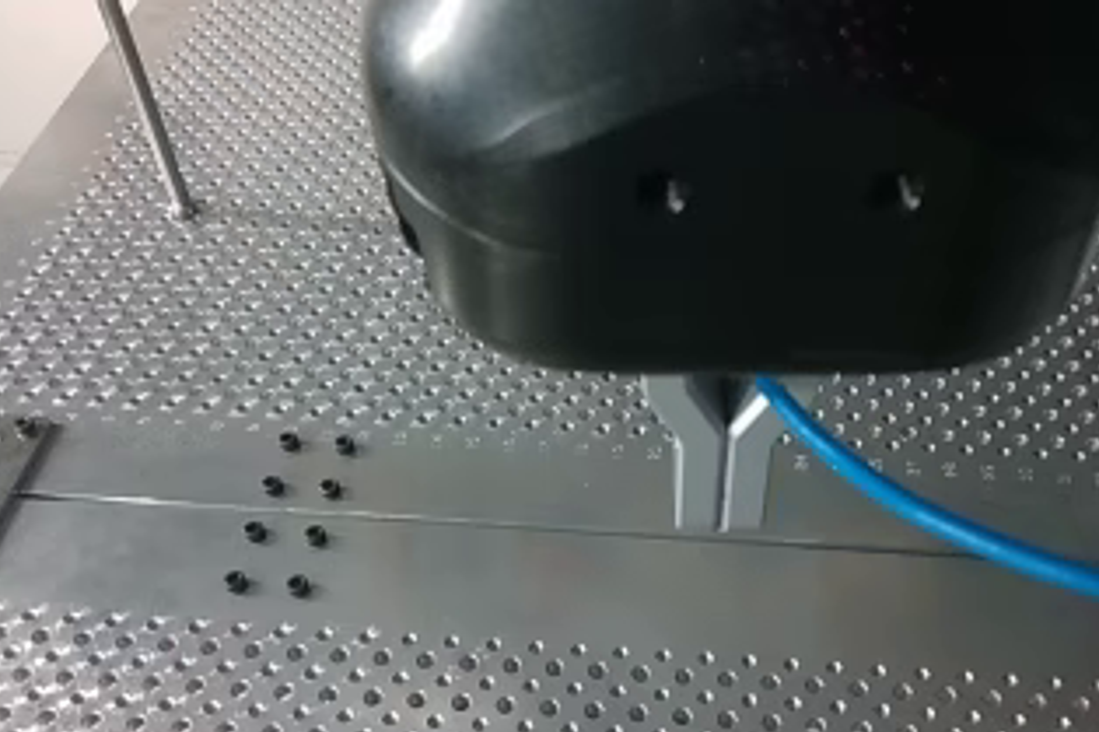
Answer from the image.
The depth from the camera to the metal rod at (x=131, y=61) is 0.621 m.
